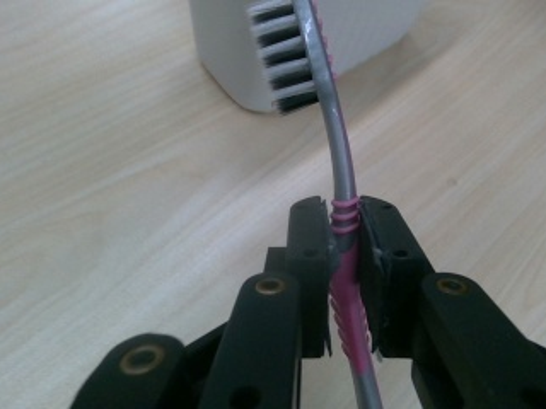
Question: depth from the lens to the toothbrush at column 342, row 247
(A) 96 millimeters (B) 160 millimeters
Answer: (A)

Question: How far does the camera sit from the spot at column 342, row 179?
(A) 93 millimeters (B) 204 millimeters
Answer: (A)

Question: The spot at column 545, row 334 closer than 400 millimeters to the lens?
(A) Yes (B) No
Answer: (A)

